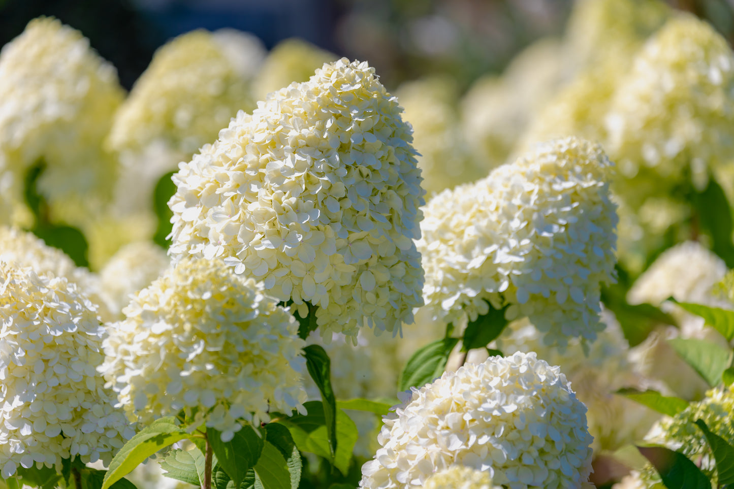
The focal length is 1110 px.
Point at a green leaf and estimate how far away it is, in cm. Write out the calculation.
Location: (323, 385)
Endpoints: (313, 344), (336, 451)
Size in the image = √((336 − 313)² + (451 − 344)²) = 109 px
Physical size ≈ 7.5 cm
Depth = focal length × physical size / size in the image = 1110 × 7.5 / 109 = 76.4 cm
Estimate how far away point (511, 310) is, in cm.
85.9
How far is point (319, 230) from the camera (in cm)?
72.9
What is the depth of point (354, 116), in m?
0.741
